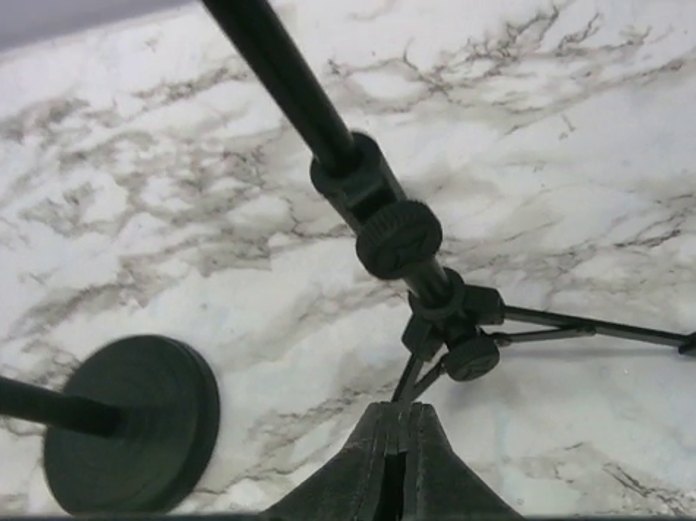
> Which way must the clip stand at (132, 433) move, left or right in the image, to line up with the gripper?
Right.
> depth check: moving the clip stand at (132, 433) to the tripod stand at (399, 230), does it go closer to the camera or farther from it?
Closer.
> From the tripod stand at (399, 230), is the clip stand at (132, 433) down or up in the frame?
Down.
> Which horizontal direction does the clip stand at (132, 433) take toward the tripod stand at (399, 230) in this image, right or left?
Right.
